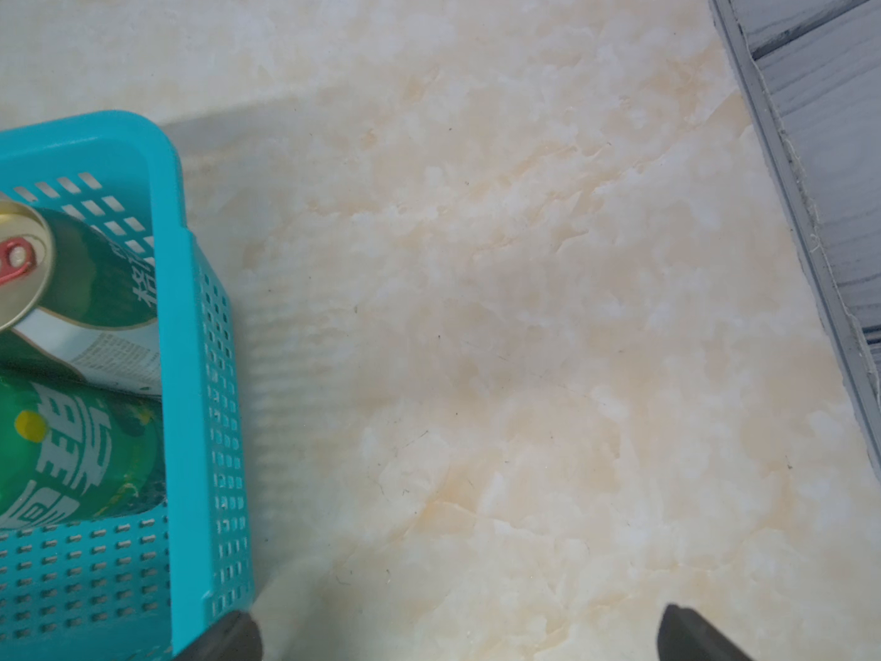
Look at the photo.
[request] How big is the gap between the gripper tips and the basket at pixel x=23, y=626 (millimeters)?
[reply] 310
